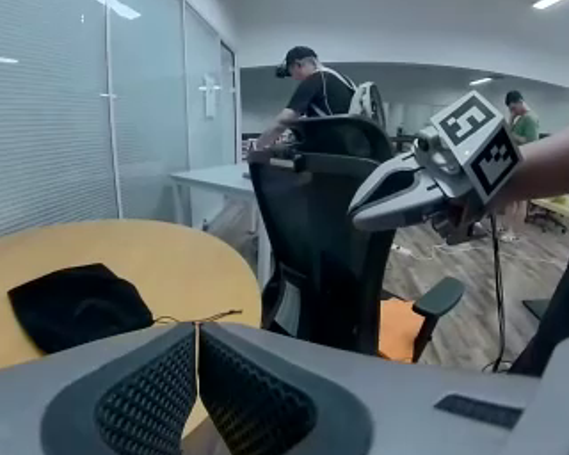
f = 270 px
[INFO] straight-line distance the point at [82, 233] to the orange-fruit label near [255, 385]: orange-fruit label not found
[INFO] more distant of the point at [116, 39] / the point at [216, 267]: the point at [116, 39]
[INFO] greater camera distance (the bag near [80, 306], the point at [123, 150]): the point at [123, 150]
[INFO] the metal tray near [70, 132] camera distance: no metal tray visible
